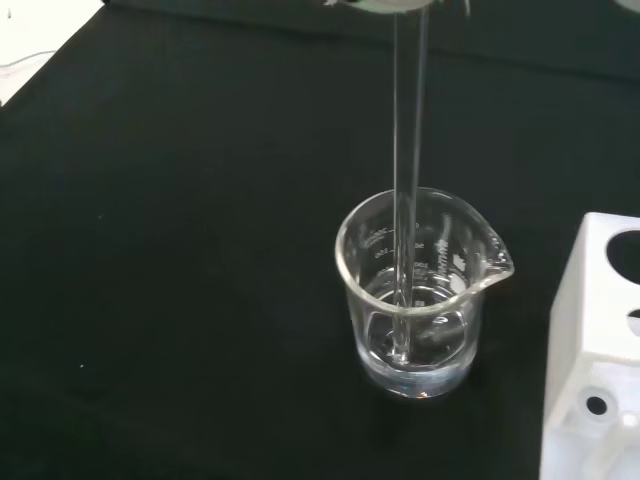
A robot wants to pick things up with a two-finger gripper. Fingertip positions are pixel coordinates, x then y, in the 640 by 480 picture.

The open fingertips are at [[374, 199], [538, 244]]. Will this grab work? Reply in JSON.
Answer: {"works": false, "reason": "slips"}

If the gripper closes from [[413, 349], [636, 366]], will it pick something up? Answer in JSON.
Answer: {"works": false, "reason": "finger_hits_object"}

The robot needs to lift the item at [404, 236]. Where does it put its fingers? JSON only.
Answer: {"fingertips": [[325, 280], [521, 285]]}

